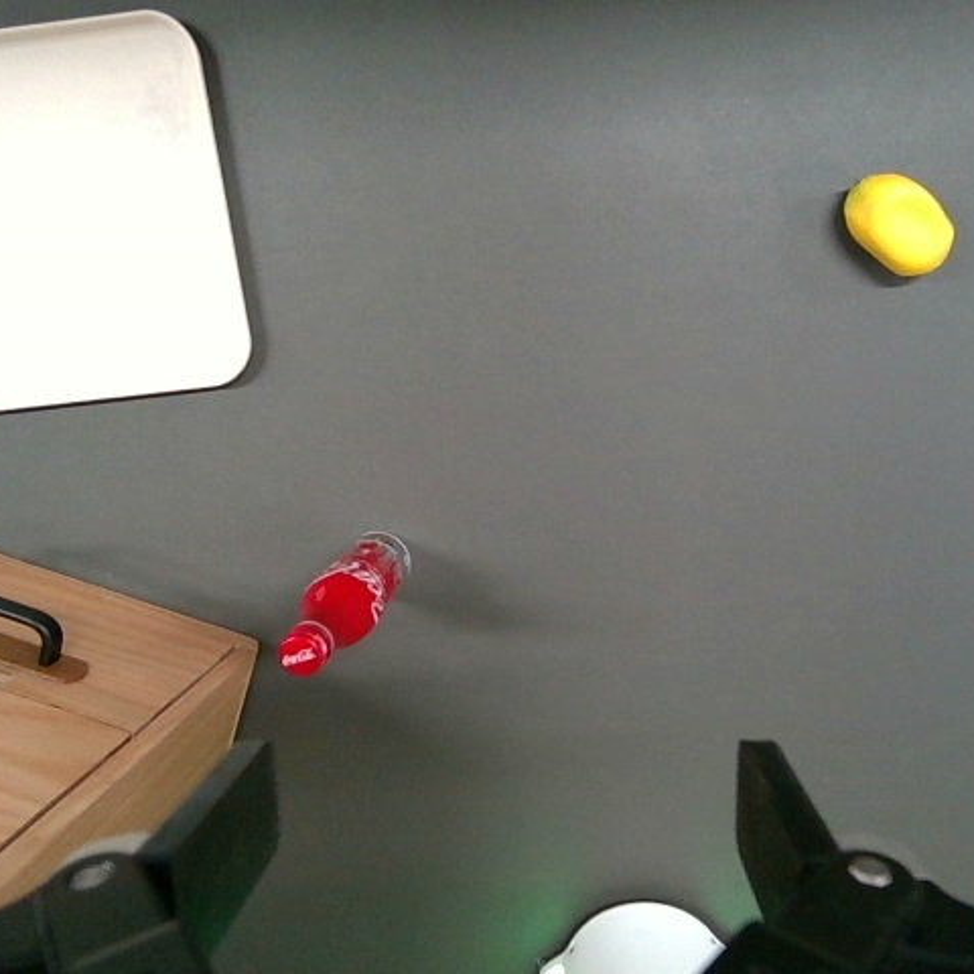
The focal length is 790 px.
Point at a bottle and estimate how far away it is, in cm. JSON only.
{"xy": [345, 599], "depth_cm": 52.2}
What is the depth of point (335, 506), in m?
0.632
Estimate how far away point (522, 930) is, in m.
0.708
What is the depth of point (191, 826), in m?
0.109
